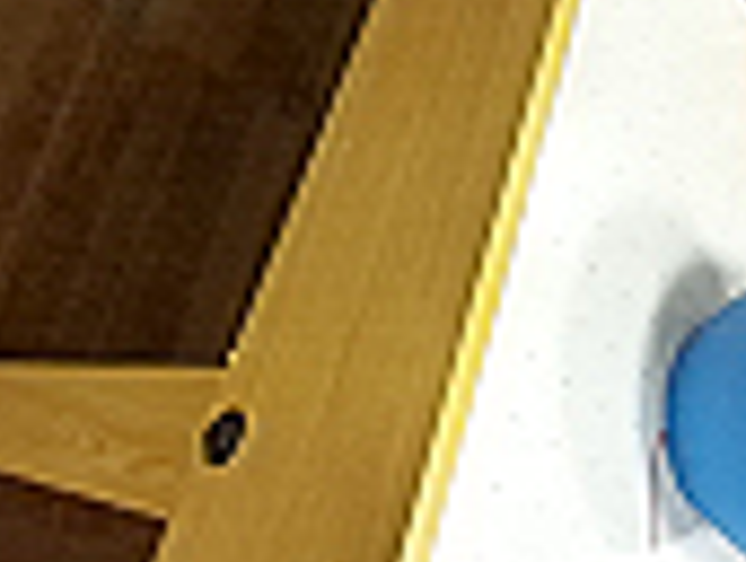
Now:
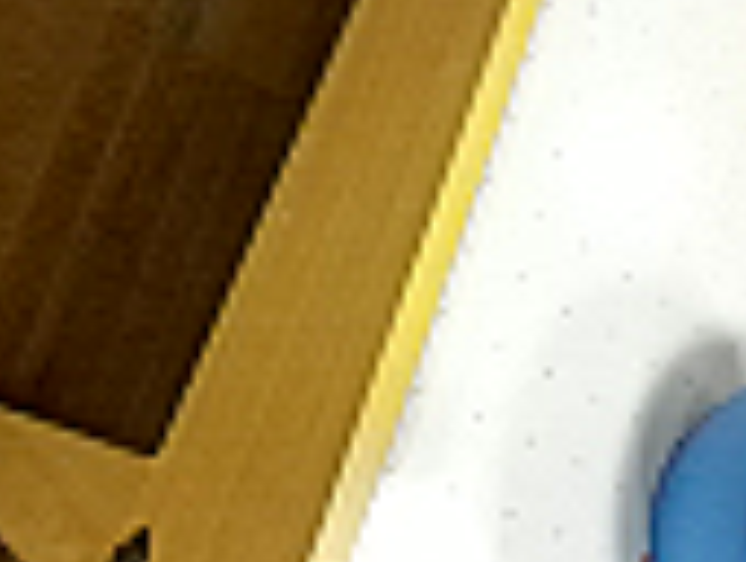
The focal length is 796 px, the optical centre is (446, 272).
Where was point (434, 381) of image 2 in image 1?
[515, 265]
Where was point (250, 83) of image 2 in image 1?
[199, 65]
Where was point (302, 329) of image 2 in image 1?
[394, 225]
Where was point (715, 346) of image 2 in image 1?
[706, 267]
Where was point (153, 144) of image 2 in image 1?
[103, 119]
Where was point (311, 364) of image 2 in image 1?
[412, 248]
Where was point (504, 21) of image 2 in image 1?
out of view
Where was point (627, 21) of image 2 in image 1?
out of view
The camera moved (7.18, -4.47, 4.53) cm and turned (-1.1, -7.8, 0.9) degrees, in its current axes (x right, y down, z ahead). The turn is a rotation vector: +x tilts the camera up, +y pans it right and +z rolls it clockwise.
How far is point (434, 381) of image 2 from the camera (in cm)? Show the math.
Match in image 1: (515, 265)
Lens distortion: small
Corrected for the turn = (515, 265) rotated by (1.1, 7.8, -0.9) degrees = (626, 247)
Shift in x = 626 − 434 = 192 px
Pixels from centre = 626 − 446 = 180 px
Depth = (focal length × move right − pixels from centre × move ahead) / shift = (796 × 7.18 − 180 × 4.53) / 192 = (5715.28 − 815.4) / 192 = 4899.88 / 192 = 25.5 cm
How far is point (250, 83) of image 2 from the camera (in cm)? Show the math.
Match in image 1: (199, 65)
Lens distortion: small
Corrected for the turn = (199, 65) rotated by (1.1, 7.8, -0.9) degrees = (310, 59)
Shift in x = 310 − 250 = 60 px
Pixels from centre = 310 − 446 = -136 px
Depth = (focal length × move right − pixels from centre × move ahead) / shift = (796 × 7.18 − (-136) × 4.53) / 60 = (5715.28 − (-616.08)) / 60 = 6331.36 / 60 = 105.5 cm
